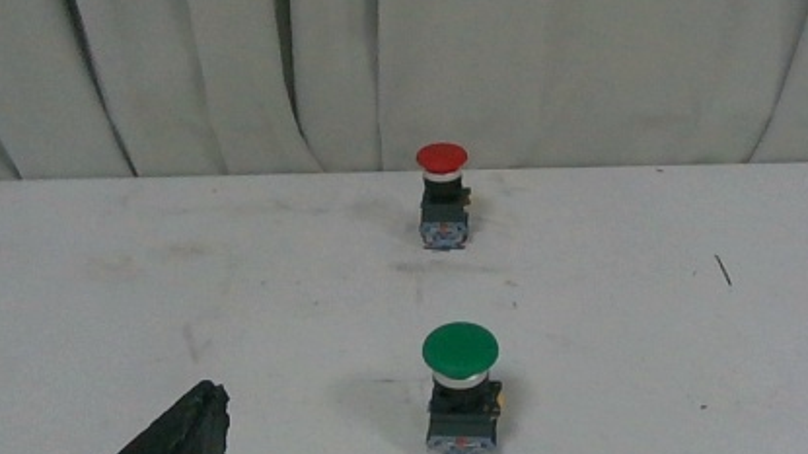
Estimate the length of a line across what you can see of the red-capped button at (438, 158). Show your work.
Actual size: about 3.6 cm
Opposite edges: (417, 158), (466, 158)
Size in the image = 466 - 417 = 49 px
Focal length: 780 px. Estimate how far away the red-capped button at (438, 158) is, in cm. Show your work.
Distance = focal length * actual size / size in the image = 780 * 3.6 / 49 = 57.3 cm
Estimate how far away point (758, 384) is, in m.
0.463
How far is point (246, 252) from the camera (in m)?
0.604
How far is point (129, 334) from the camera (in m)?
0.522
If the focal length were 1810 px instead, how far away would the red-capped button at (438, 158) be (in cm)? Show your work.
Distance = focal length * actual size / size in the image = 1810 * 3.6 / 49 = 133.0 cm
